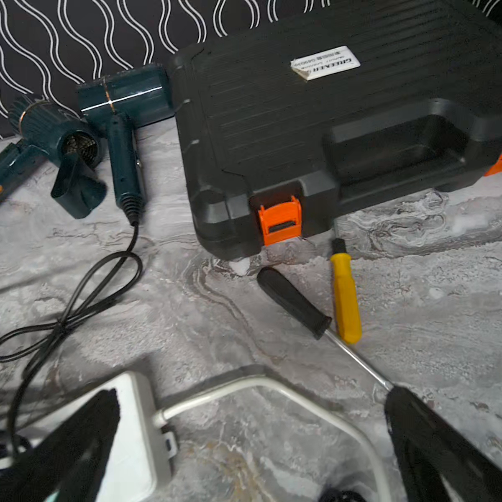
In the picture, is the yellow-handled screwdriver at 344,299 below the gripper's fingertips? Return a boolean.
False.

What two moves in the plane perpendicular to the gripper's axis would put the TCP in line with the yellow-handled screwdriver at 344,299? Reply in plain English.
To center the yellow-handled screwdriver at 344,299 on the tool axis, the gripper moves 7.4 cm to the right and 5.7 cm down.

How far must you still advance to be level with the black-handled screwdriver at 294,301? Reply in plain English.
Ignoring sideways offset, the black-handled screwdriver at 294,301 is ahead of the fingertips along the gripper's pointing direction by 13.4 cm.

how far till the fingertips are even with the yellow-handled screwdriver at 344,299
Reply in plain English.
For the fingertips to be even with the yellow-handled screwdriver at 344,299, the arm must advance 13.3 cm.

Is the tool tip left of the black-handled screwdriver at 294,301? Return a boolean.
true

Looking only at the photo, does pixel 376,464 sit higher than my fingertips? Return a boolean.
False.

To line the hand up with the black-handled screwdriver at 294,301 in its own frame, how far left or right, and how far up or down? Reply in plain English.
Aligning the claw with the black-handled screwdriver at 294,301 in the gripper's frame takes 3.2 cm to the right and 6.0 cm down.

